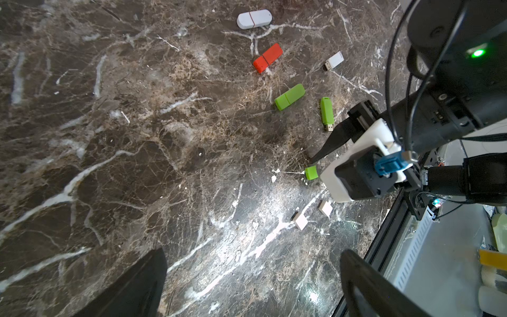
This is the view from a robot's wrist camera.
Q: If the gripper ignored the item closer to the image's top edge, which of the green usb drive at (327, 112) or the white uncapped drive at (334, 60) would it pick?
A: the green usb drive
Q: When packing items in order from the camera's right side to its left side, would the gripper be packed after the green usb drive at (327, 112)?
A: yes
